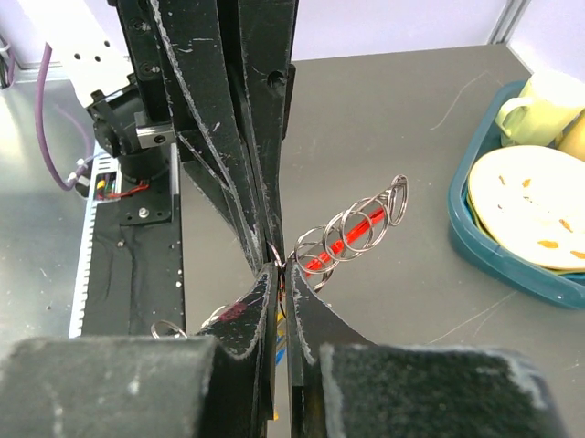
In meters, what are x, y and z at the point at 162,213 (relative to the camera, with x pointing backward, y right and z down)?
(-0.496, -0.180, -0.011)

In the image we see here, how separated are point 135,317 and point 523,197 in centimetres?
53.5

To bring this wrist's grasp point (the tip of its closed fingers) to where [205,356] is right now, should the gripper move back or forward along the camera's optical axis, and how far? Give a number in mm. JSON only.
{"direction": "back", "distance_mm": 116}

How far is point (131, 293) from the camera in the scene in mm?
436

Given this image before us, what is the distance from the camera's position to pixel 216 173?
0.165m

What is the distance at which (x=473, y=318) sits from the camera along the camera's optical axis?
0.436 metres

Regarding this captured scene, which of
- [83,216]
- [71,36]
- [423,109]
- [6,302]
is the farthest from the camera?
[423,109]

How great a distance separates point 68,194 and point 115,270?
15.8 cm

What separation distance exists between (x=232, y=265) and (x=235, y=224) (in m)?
0.309

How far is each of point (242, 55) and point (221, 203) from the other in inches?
2.85

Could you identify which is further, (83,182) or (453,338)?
(83,182)

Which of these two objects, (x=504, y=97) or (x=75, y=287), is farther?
(x=504, y=97)

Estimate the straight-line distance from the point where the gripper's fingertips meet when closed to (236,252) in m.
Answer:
0.336

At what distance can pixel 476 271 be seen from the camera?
0.472 meters

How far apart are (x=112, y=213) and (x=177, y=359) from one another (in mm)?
523

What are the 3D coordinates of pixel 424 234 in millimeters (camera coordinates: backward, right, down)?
(-501, 185, 18)

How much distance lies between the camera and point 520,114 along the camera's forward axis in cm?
52.3

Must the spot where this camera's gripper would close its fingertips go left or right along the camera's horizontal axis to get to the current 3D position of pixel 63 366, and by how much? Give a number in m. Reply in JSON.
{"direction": "left", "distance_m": 0.017}

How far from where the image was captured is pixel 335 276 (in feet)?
1.512

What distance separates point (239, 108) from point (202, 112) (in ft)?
0.049

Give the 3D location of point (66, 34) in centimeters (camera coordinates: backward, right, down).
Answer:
(-37.5, -23.9, -19.9)

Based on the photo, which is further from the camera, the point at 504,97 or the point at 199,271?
the point at 504,97

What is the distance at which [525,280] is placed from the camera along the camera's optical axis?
0.393 m

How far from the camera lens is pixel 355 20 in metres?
0.714

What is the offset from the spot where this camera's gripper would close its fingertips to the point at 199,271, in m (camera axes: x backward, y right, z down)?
(-0.312, -0.116, 0.044)

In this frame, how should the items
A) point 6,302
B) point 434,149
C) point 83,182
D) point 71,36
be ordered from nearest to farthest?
point 71,36 < point 6,302 < point 83,182 < point 434,149

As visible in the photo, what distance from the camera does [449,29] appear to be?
0.777 meters
